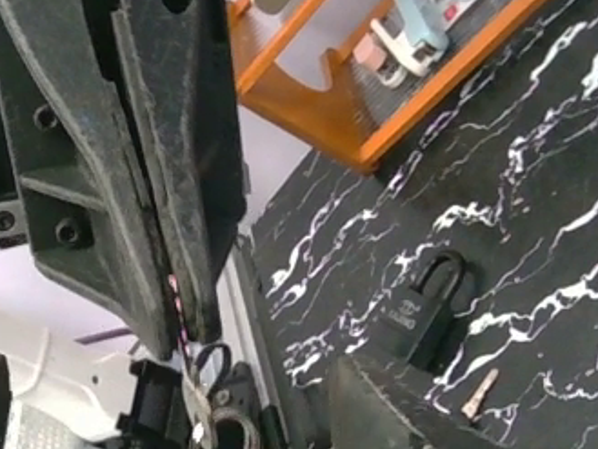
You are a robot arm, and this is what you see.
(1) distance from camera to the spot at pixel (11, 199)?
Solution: 0.212 m
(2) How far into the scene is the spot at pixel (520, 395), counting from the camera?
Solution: 0.500 m
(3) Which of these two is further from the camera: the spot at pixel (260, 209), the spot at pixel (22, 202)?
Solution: the spot at pixel (260, 209)
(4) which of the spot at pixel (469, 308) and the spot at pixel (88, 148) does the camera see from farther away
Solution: the spot at pixel (469, 308)
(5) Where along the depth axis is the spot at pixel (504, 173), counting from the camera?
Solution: 0.602 m
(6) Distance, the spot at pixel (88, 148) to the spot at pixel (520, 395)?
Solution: 0.401 m
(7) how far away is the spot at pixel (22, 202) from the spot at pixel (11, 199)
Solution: 0.014 m
